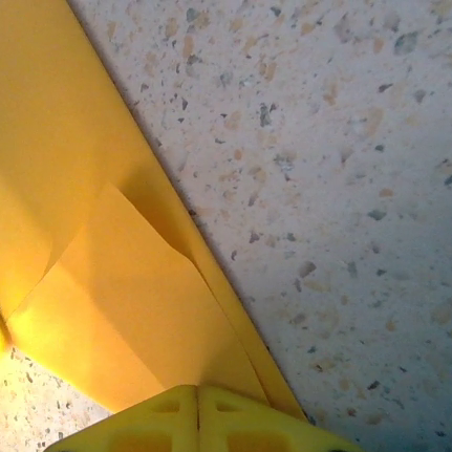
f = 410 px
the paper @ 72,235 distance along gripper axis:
0.04 metres
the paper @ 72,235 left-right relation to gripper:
left
